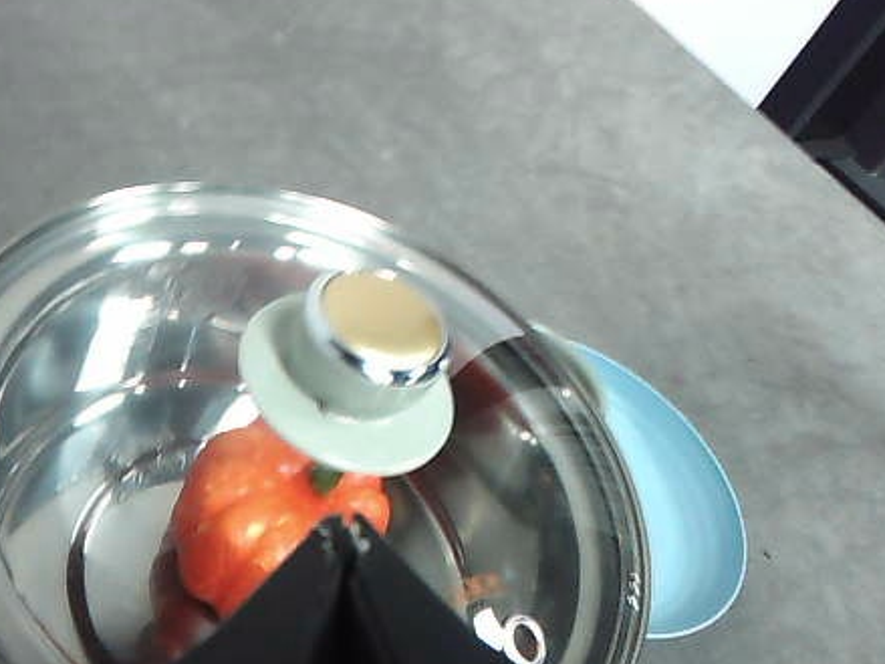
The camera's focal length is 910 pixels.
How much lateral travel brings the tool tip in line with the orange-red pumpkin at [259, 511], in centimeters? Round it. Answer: left: 3 centimeters
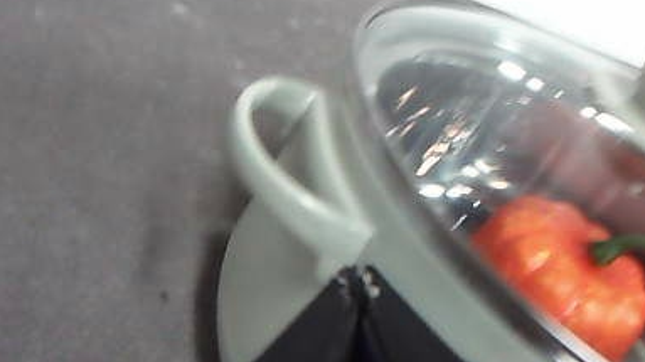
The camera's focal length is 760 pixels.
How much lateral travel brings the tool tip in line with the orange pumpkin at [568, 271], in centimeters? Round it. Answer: right: 8 centimeters
